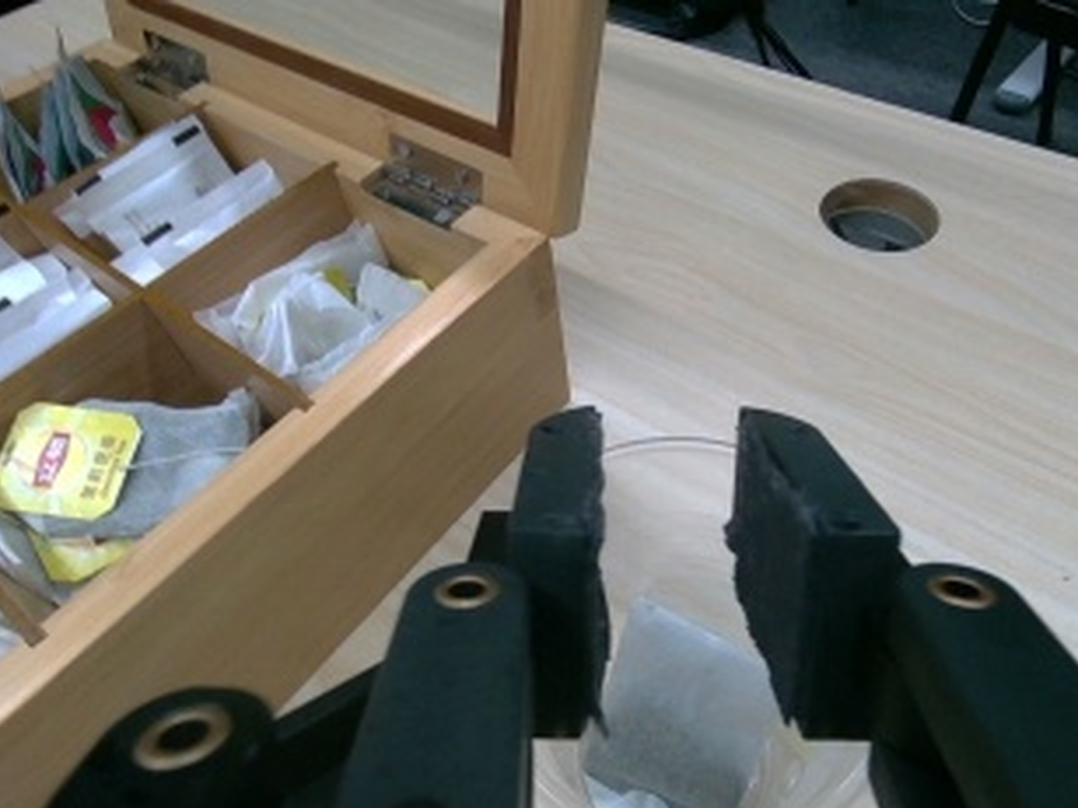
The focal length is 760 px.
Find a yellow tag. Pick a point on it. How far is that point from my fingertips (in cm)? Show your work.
Where the fingertips would meet: pixel (660, 463), depth ≈ 11.2 cm
Yellow tag: pixel (64, 463), depth ≈ 18.9 cm
Ahead = object depth − fingertip depth = 18.9 − 11.2 = 7.7 cm
Right of the fingertips ≈ -14.3 cm
Down from the fingertips ≈ 0.5 cm
Total distance = √(ahead² + right² + down²) = √(7.7² + (-14.3)² + 0.5²) = 16.2 cm
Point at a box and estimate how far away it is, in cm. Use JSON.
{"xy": [229, 603], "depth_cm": 17.5}
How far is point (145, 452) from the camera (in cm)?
19.2
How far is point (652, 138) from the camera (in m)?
0.372
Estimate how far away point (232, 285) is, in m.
0.227
